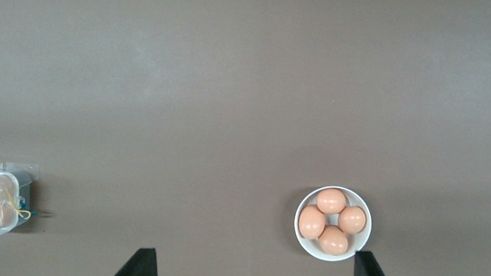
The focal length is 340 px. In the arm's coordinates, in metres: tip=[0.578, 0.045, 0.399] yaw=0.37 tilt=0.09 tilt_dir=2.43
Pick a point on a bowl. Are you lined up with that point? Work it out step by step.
Bowl: at (299, 233)
Where the gripper would land: (282, 163)
Gap right in the picture ~ 0.026 m
Gap up in the picture ~ -0.107 m
Picture right, in the arm's axes = (cos(yaw), sin(yaw)) = (cos(0.37), sin(0.37)) = (0.932, 0.362)
Picture up, in the arm's axes = (-sin(yaw), cos(yaw)) = (-0.362, 0.932)
Move = gap right * picture right + gap up * picture up = 0.026 * (0.932, 0.362) + (-0.107) * (-0.362, 0.932) = (0.063, -0.090) m
Target = tip + move = (0.578, 0.045) + (0.063, -0.090) = (0.641, -0.045) m
Distance to move = sqrt(0.063**2 + (-0.090)**2) = 0.110 m
Lined up (within 0.02 m)? 0.110 >= 0.02, so no
